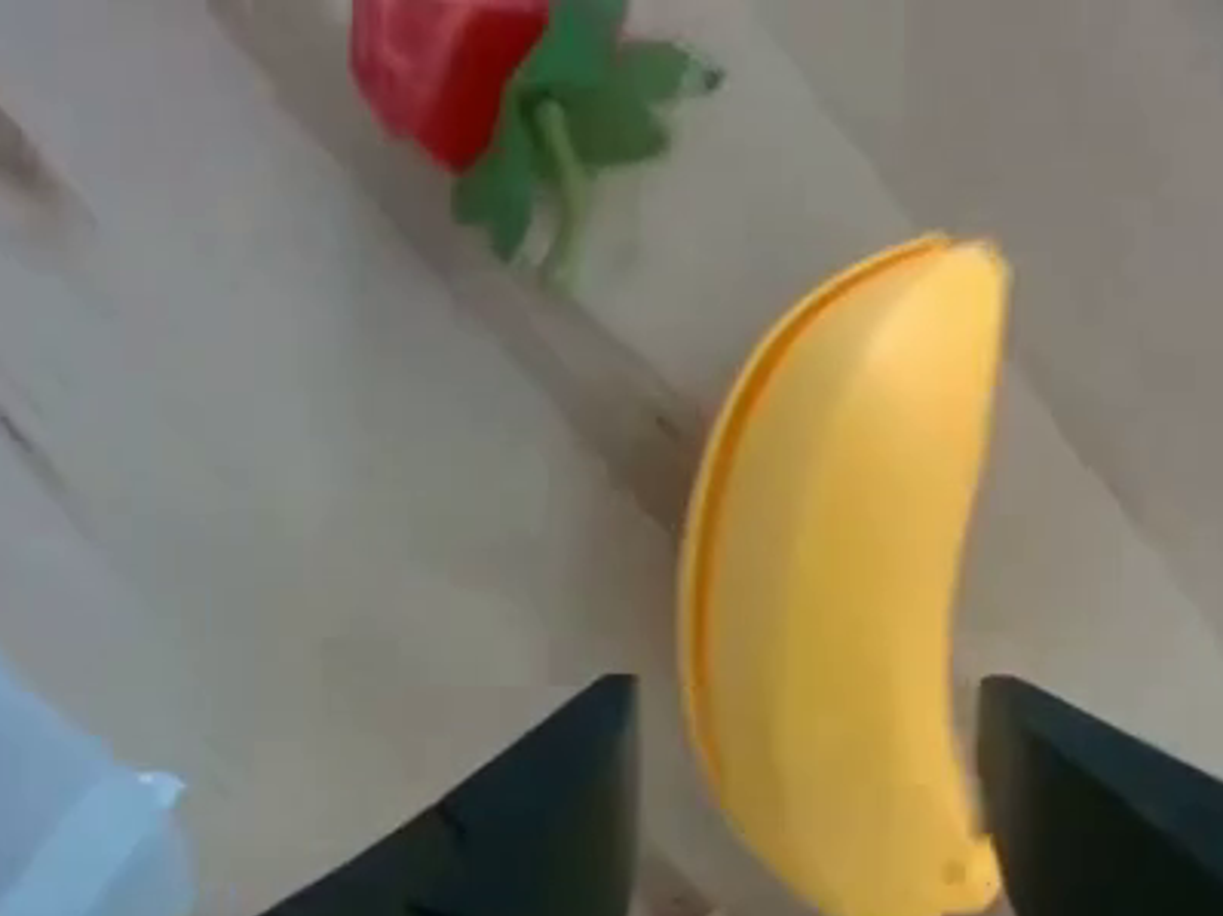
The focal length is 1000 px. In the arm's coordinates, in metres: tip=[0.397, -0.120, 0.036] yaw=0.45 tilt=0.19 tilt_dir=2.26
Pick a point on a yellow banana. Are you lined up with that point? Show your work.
Yellow banana: at (844, 577)
Going straight down, the gripper lands at: (831, 673)
Error right in the image ~ 0.002 m
Error up in the image ~ 0.013 m
Image right, in the arm's axes = (cos(yaw), sin(yaw)) = (cos(0.45), sin(0.45)) = (0.900, 0.435)
Image up, in the arm's axes = (-sin(yaw), cos(yaw)) = (-0.435, 0.900)
Move = error right * image right + error up * image up = 0.002 * (0.900, 0.435) + 0.013 * (-0.435, 0.900) = (-0.004, 0.013) m
Target = tip + move = (0.397, -0.120) + (-0.004, 0.013) = (0.393, -0.107) m
Distance to move = sqrt((-0.004)**2 + 0.013**2) = 0.014 m
Lined up (within 0.02 m)? 0.014 < 0.02, so yes
